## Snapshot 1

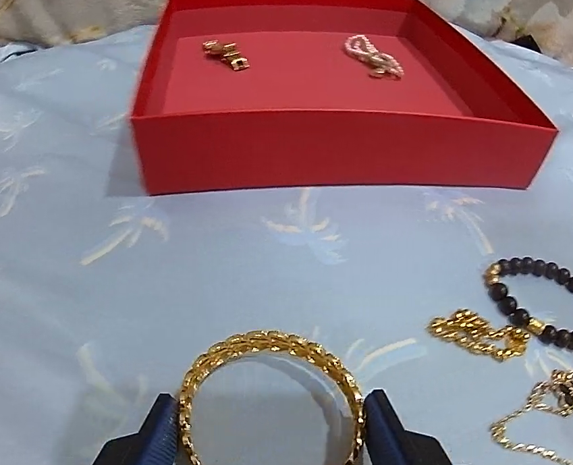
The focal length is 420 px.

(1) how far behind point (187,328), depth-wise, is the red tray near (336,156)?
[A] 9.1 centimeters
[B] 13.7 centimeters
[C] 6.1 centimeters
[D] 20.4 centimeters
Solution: C
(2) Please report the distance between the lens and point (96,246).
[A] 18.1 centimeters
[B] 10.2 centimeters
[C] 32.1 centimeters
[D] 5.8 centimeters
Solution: A
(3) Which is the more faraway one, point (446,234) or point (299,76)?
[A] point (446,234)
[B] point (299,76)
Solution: B
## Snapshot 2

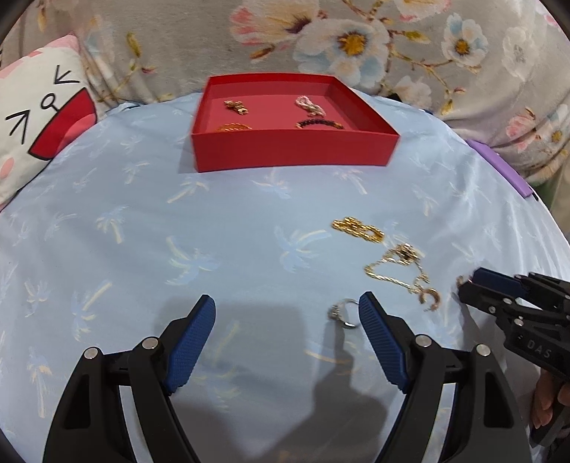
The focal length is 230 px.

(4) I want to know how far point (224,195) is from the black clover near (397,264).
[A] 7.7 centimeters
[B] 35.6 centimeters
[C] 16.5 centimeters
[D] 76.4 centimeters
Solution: C
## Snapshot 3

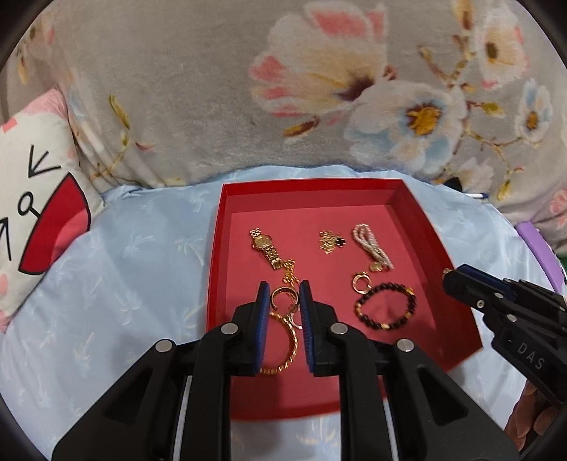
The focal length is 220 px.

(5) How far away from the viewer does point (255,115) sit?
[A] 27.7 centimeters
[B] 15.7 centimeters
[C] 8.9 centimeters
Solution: A
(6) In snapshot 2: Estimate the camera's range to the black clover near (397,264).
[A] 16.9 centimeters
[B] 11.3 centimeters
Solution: A
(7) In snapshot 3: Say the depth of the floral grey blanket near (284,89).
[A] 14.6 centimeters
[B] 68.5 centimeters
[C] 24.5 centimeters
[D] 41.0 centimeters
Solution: C
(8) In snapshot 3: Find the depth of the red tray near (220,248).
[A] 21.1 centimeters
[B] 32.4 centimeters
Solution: A
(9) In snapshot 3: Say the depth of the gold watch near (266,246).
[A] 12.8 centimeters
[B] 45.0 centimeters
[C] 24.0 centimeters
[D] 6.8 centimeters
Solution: C
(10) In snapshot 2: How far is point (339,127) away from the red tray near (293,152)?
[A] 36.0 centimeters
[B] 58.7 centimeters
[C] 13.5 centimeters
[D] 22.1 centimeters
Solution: C
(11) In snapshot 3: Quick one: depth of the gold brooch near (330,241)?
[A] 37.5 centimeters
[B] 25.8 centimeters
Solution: B
